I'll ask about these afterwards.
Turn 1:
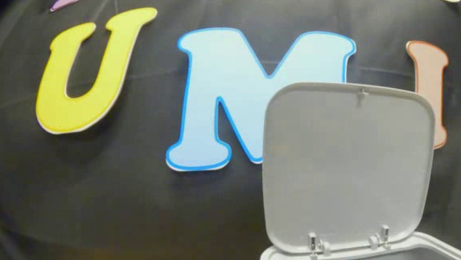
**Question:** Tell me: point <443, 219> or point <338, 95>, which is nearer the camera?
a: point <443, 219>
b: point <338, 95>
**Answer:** b

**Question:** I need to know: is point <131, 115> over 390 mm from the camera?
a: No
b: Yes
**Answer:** b

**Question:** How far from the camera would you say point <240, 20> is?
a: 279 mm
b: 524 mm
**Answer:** b

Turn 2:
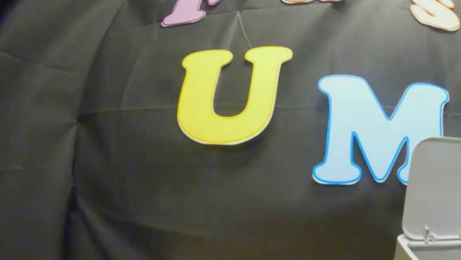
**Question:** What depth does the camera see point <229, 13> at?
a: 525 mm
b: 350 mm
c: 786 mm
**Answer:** c

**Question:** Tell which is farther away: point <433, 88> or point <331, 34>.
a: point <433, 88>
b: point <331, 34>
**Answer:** b

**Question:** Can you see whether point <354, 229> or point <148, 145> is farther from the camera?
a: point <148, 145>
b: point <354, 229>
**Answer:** a

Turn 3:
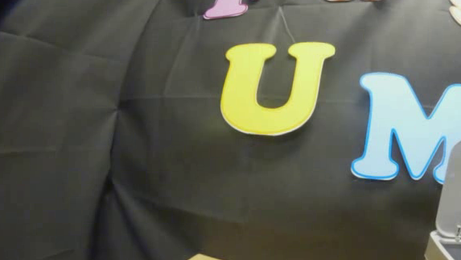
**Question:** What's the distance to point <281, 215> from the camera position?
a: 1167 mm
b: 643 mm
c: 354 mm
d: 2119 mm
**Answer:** b

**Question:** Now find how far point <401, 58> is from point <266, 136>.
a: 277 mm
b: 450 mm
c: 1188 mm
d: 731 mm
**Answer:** b

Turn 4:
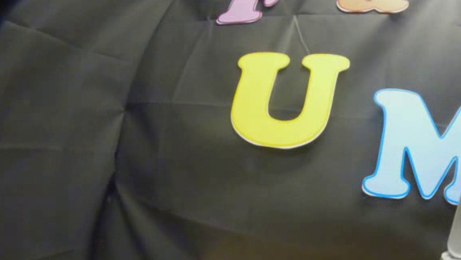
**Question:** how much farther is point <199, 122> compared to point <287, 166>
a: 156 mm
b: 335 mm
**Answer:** a

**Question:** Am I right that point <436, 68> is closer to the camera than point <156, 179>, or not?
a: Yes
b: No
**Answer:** a

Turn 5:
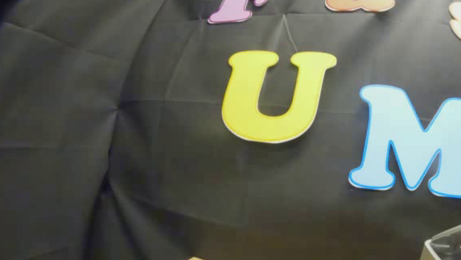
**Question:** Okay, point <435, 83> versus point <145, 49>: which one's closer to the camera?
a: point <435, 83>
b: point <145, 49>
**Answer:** a

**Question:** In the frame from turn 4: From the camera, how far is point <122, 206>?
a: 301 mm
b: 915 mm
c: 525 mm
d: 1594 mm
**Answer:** b

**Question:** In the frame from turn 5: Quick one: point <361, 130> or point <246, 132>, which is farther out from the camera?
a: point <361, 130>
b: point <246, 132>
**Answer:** b

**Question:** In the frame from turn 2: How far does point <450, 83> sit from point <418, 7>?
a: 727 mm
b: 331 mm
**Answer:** b

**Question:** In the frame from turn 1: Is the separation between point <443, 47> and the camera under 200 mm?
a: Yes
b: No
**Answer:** b

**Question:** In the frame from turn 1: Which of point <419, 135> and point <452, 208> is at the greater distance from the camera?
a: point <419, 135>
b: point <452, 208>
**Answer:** b

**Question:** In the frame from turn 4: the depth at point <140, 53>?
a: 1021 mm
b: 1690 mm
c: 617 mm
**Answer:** a

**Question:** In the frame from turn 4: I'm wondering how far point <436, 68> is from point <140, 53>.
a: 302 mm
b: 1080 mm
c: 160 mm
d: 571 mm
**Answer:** b

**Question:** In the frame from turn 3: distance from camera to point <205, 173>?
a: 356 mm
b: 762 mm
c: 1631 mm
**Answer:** b

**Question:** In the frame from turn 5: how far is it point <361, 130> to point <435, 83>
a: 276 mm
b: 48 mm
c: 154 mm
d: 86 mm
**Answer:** a

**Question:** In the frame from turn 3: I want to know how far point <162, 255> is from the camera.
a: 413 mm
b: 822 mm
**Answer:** b

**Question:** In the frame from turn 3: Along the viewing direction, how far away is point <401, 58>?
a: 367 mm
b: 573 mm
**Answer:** b

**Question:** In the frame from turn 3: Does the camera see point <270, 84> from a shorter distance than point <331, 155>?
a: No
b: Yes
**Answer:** a

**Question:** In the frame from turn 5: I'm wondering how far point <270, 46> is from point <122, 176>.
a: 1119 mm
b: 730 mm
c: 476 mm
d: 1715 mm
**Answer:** b

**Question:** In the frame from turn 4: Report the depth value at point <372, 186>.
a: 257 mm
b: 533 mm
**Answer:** b

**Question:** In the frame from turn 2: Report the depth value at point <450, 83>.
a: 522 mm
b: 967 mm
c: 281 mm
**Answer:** a

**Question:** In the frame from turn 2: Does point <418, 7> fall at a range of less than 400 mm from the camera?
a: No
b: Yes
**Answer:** a

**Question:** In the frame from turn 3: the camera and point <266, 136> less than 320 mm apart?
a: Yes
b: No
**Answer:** b

